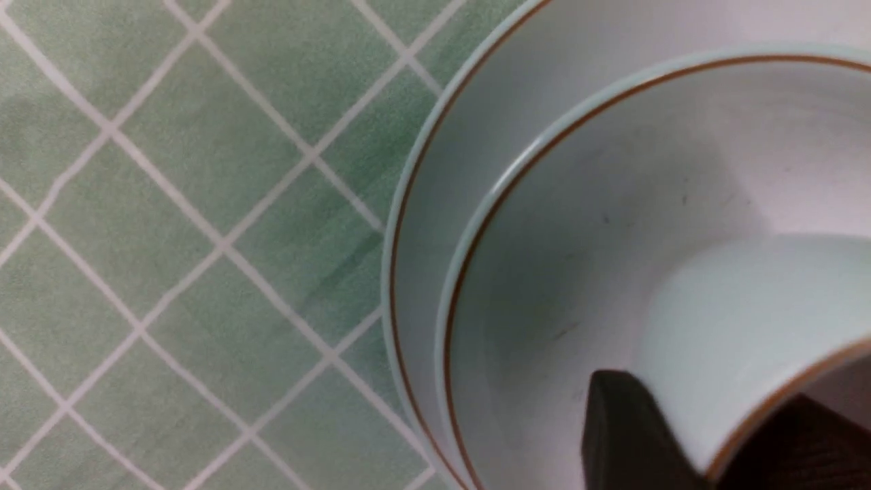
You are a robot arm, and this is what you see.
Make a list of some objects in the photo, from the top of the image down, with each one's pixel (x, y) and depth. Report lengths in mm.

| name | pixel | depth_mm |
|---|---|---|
| white plate | [548, 56] | 152 |
| white plate | [550, 282] | 166 |

